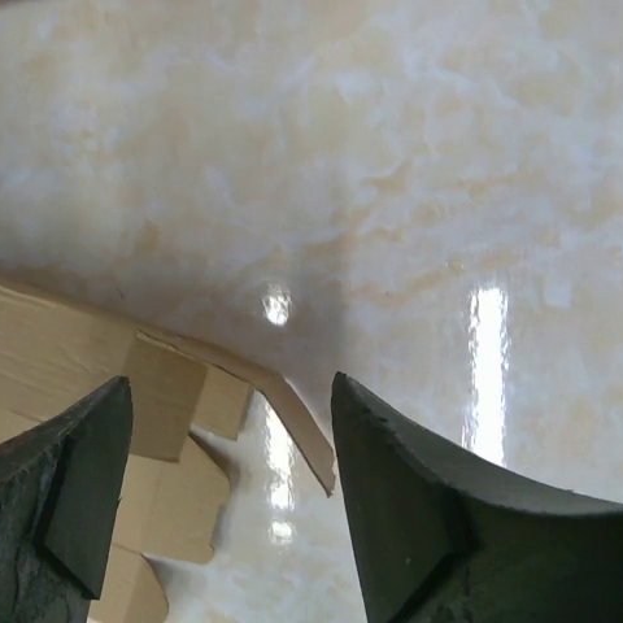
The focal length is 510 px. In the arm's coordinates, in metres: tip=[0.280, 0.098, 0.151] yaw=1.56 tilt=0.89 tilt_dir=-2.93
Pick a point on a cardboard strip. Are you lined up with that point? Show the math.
Cardboard strip: pixel (171, 500)
Spot straight below the gripper: (300, 350)
Offset right in the picture ≈ -0.077 m
Offset up in the picture ≈ -0.093 m
Picture right, in the arm's axes = (cos(yaw), sin(yaw)) = (cos(1.56), sin(1.56)) = (0.011, 1.000)
Picture up, in the arm's axes = (-sin(yaw), cos(yaw)) = (-1.000, 0.011)
Move = offset right * picture right + offset up * picture up = -0.077 * (0.011, 1.000) + (-0.093) * (-1.000, 0.011) = (0.092, -0.078) m
Goal = tip + move = (0.280, 0.098) + (0.092, -0.078) = (0.372, 0.020) m
Length of the move = sqrt(0.092^2 + (-0.078)^2) = 0.121 m
Lined up (within 0.02 m)? 0.121 >= 0.02, so no
